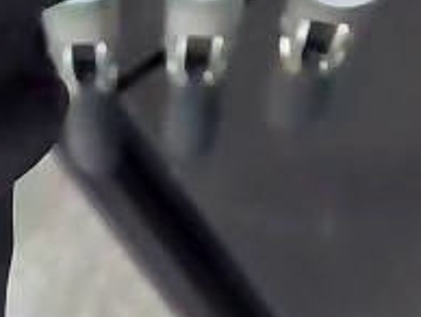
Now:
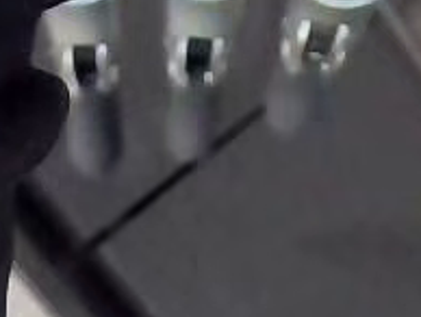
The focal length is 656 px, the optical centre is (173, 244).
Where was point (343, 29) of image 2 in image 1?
on the gripper
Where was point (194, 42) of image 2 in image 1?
on the gripper
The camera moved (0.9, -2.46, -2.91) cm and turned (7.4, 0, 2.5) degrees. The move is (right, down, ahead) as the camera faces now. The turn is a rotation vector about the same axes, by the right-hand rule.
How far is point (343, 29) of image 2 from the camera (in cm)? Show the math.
Match in image 1: it moves with the camera, so can't triangulate
Depth by eye ≈ 12.9 cm
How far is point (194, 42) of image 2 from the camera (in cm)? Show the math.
Match in image 1: it moves with the camera, so can't triangulate
Depth by eye ≈ 13.6 cm
